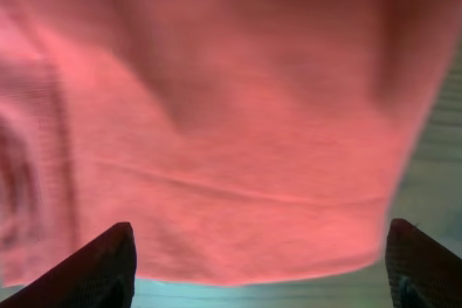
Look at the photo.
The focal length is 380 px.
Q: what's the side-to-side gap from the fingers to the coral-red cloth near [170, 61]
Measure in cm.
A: I'd say 2.6 centimetres left.
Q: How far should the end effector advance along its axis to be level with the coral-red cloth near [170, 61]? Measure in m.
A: 0.037 metres ahead.
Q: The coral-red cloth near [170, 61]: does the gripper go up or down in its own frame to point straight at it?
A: It's up in the gripper's frame.
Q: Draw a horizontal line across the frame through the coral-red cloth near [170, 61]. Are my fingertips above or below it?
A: In the frame, the fingertips are below the coral-red cloth near [170, 61].
